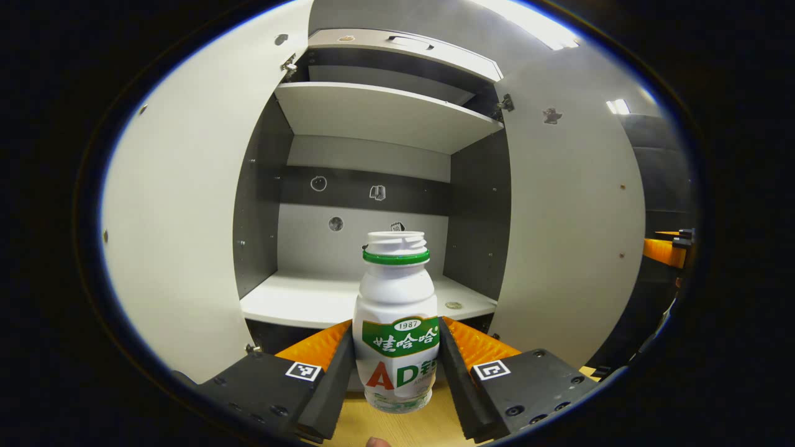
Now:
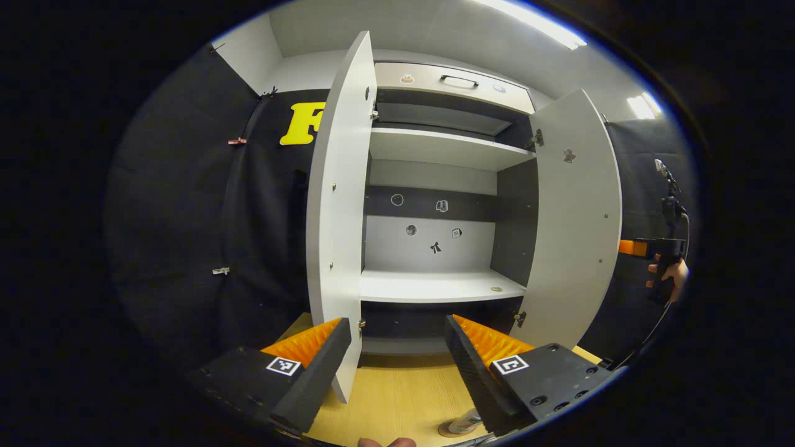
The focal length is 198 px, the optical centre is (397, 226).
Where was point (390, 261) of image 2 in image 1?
[306, 265]
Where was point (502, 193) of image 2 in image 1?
[458, 179]
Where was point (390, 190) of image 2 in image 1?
[311, 172]
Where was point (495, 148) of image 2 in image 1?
[452, 111]
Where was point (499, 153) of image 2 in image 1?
[456, 121]
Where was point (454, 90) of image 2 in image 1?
[404, 49]
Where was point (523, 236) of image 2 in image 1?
[488, 231]
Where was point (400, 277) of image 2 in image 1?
[316, 288]
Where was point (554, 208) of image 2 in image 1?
[536, 186]
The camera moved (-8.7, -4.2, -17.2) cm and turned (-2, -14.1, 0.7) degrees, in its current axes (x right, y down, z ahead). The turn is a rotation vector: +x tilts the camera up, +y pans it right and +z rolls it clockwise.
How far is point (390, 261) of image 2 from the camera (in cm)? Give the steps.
In image 1: (306, 265)
Lens distortion: too large to triangulate
Depth by eye ≈ 73.1 cm
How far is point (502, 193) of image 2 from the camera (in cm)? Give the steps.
In image 1: (458, 179)
Lens distortion: too large to triangulate
Depth by eye ≈ 67.3 cm
